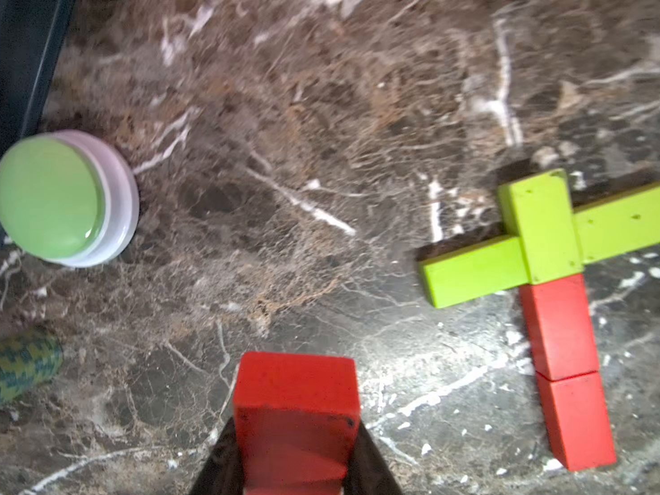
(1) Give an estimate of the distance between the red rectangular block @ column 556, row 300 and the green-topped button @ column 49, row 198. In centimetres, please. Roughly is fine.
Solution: 32 cm
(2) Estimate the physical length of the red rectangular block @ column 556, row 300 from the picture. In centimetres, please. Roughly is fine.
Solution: 6 cm
